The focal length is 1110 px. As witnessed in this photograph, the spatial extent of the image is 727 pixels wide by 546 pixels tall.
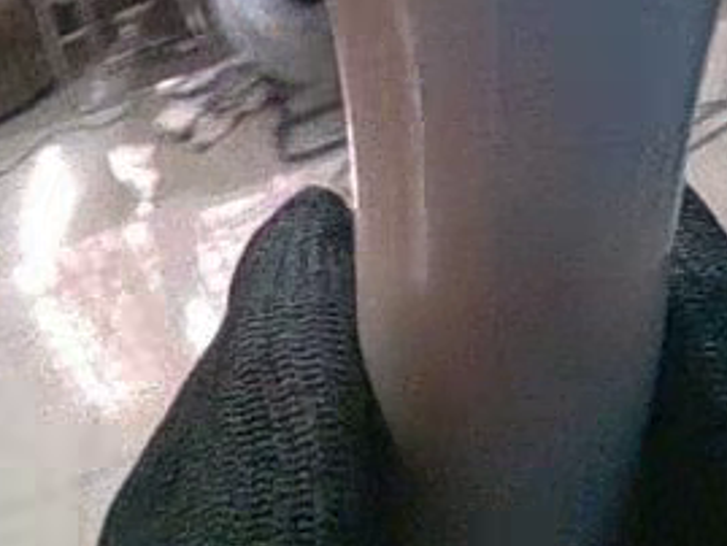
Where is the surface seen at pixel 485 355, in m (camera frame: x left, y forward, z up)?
(-0.007, 0.065, -0.005)

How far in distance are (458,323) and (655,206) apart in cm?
1.3

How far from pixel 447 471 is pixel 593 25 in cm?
2.9

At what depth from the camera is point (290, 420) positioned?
0.07 m

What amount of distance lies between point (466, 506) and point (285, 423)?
1.4 cm

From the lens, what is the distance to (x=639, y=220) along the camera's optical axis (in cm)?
6.2

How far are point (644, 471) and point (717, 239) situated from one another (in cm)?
1.9

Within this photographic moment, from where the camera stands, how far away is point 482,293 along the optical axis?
0.06 m

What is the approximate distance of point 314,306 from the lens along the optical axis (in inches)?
2.81

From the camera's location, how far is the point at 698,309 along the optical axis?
2.92 inches

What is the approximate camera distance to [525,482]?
6.9cm

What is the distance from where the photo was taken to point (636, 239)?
0.06m

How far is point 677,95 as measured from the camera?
2.41 inches

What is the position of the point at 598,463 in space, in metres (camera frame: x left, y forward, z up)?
(-0.015, 0.070, -0.012)

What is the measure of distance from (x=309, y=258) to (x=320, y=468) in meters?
0.02

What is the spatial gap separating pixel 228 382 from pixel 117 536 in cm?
1.1

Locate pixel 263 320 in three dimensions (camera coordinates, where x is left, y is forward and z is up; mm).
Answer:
(6, 71, -3)

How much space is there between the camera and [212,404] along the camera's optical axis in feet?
0.22
